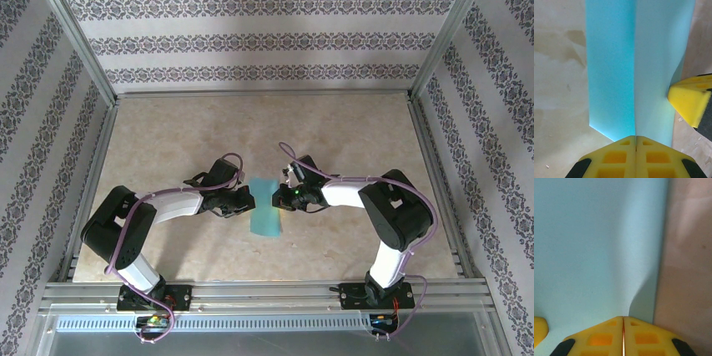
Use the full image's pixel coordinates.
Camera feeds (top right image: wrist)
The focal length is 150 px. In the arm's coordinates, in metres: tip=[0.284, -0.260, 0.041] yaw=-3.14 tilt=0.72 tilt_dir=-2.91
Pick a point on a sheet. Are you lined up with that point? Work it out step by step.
Sheet: at (611, 66)
Spot straight below the gripper: (615, 127)
Offset right in the picture ≈ -0.001 m
Offset up in the picture ≈ 0.047 m
Picture right, in the arm's axes = (cos(yaw), sin(yaw)) = (cos(-3.14), sin(-3.14)) = (-1.000, -0.002)
Picture up, in the arm's axes = (-sin(yaw), cos(yaw)) = (0.002, -1.000)
Move = offset right × picture right + offset up × picture up = -0.001 × (-1.000, -0.002) + 0.047 × (0.002, -1.000) = (0.001, -0.047) m
Goal = tip + move = (0.284, -0.260) + (0.001, -0.047) = (0.285, -0.307) m
Distance to move = √(0.001² + (-0.047)²) = 0.047 m
Lined up (within 0.02 m)? 0.047 ≥ 0.02, so no
